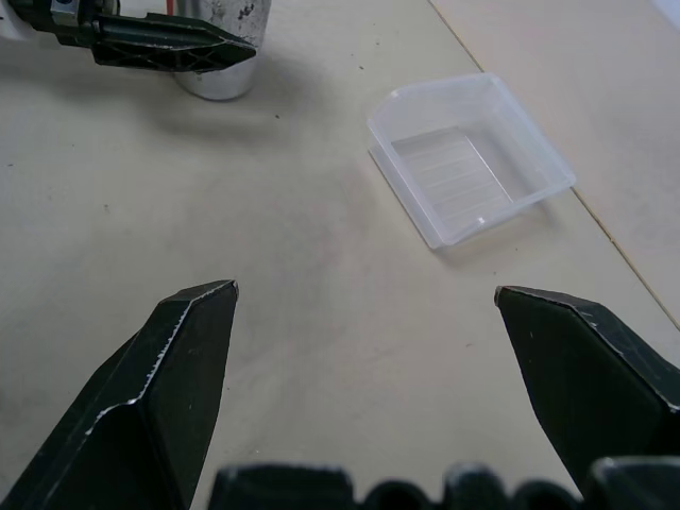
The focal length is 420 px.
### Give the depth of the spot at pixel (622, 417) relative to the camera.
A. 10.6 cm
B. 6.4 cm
B. 6.4 cm

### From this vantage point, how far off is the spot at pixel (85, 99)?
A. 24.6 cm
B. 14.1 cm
A. 24.6 cm

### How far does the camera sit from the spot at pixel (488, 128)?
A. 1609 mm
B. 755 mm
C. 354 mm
C. 354 mm

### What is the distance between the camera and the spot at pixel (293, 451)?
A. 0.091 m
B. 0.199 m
B. 0.199 m

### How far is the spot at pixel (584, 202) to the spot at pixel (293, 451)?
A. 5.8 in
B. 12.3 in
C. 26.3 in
B. 12.3 in

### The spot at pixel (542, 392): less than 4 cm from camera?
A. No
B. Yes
A. No

